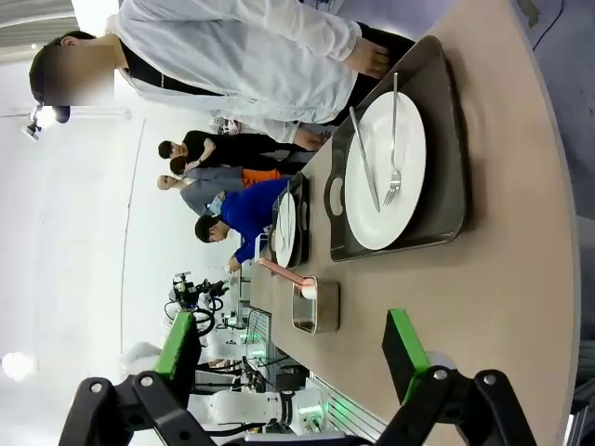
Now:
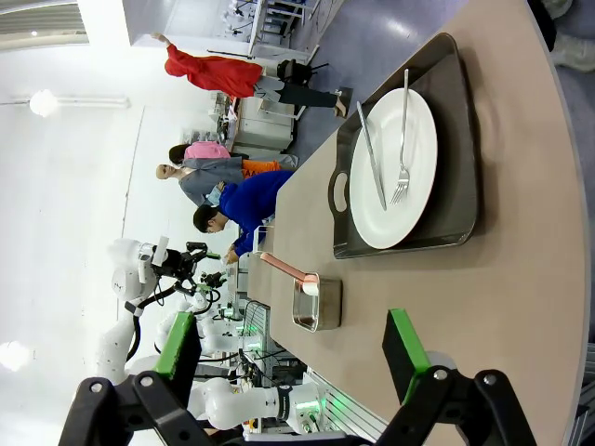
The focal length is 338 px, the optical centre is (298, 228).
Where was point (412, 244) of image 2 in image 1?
[405, 244]
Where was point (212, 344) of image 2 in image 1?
[216, 352]
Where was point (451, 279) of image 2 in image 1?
[443, 276]
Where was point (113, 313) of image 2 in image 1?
[117, 324]
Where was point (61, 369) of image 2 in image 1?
[66, 380]
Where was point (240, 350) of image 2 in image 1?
[243, 358]
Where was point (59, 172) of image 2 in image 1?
[61, 184]
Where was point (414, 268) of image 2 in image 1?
[407, 267]
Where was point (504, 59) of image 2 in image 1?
[488, 59]
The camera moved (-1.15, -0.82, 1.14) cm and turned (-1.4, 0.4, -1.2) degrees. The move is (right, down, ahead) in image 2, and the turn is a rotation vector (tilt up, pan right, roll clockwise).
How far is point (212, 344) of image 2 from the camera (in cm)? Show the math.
Same point in image 1: (216, 352)
Lens distortion: too large to triangulate
Depth: about 209.1 cm
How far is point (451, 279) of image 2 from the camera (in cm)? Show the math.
Same point in image 1: (443, 276)
Lens distortion: too large to triangulate
Depth: about 38.7 cm
